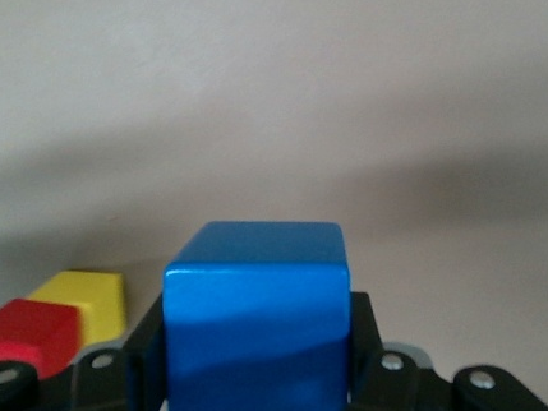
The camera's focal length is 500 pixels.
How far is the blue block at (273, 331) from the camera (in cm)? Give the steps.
Actual span ≈ 4.8 cm
Edges: (166, 331), (348, 331)
Apparent span = 348 - 166 = 182 px
Distance from the camera = focal length · actual span / apparent span = 500 · 4.8 / 182 = 13.2 cm
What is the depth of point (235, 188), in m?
0.36
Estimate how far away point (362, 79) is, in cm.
33.8
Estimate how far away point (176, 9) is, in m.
0.34
